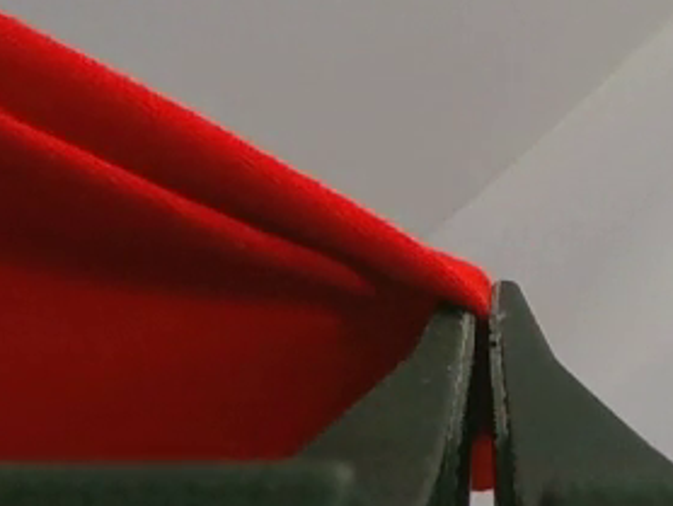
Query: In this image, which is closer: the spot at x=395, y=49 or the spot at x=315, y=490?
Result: The spot at x=315, y=490.
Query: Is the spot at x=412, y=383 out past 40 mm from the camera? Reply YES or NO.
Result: YES.
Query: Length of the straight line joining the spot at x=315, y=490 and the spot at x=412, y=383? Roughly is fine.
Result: 66 mm.
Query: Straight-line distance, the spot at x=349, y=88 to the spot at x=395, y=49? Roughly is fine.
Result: 43 mm.
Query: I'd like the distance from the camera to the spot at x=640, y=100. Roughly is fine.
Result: 609 mm.
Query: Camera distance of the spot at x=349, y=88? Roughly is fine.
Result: 670 mm.
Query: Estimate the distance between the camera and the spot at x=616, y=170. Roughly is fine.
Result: 589 mm.
